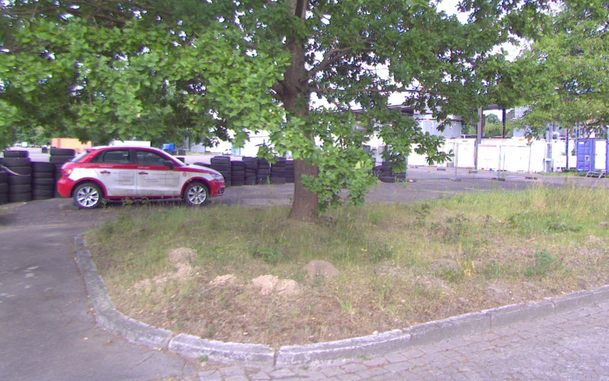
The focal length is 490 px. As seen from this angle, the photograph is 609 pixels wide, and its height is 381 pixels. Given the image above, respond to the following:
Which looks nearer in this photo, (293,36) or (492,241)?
(293,36)

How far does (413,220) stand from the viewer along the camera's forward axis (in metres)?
8.81

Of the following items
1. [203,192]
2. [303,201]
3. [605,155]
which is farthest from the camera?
[605,155]

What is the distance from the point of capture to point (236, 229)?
7.43 meters

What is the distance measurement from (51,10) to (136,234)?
3.52 m

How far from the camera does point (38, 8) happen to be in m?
4.93

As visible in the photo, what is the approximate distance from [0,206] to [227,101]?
394 inches

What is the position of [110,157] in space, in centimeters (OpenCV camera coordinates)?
(-460, -77, 1200)

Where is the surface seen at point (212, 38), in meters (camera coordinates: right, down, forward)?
(-0.77, -1.23, 4.11)

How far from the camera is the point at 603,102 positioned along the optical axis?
42.1 feet

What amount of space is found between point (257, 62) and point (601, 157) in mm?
37872

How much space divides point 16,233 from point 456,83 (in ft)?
25.9

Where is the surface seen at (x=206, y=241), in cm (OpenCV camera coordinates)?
(-132, 65, 679)

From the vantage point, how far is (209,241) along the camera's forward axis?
684 centimetres

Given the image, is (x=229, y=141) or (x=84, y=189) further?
(x=84, y=189)

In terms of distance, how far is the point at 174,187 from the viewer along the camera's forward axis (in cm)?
1241

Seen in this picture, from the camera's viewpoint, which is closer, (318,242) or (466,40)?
(466,40)

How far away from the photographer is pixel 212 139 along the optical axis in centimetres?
1115

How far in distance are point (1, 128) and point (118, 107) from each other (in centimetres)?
101

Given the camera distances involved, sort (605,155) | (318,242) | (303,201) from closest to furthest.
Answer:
(318,242), (303,201), (605,155)

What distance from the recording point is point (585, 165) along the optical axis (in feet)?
119

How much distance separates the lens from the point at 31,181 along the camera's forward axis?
43.0 ft

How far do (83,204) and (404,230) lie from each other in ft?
25.3
